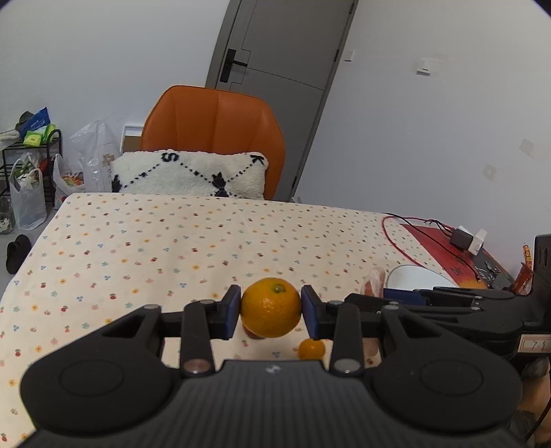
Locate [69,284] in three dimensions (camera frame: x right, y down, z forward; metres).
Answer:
(-0.220, 0.058, 0.207)

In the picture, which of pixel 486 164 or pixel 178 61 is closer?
pixel 486 164

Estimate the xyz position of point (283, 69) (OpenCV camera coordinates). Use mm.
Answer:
(76, -1131, 1543)

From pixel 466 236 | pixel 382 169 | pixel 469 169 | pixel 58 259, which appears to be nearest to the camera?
pixel 58 259

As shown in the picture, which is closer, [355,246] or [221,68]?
[355,246]

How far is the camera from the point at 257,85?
5.140 feet

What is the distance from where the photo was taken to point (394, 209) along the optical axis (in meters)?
1.196

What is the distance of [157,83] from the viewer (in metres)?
1.349

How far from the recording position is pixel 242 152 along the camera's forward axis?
0.855 metres

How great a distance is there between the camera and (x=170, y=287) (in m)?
0.257

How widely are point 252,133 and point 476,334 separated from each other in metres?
0.856

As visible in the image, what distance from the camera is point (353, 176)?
1.499 m

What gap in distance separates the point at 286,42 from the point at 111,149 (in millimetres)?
1362

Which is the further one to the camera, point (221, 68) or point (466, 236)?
point (221, 68)

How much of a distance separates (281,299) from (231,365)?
77 millimetres

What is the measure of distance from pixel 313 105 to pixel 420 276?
175.3 cm

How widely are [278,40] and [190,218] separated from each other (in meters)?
1.648

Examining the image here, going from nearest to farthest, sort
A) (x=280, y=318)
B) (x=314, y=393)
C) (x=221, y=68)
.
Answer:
1. (x=314, y=393)
2. (x=280, y=318)
3. (x=221, y=68)

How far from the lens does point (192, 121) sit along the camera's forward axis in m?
0.748

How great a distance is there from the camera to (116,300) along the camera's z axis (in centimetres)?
21.8

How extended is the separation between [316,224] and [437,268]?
28.4 centimetres

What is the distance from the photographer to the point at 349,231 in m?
0.485

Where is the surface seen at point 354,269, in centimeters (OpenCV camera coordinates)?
(12.8, 6.0, 38.2)
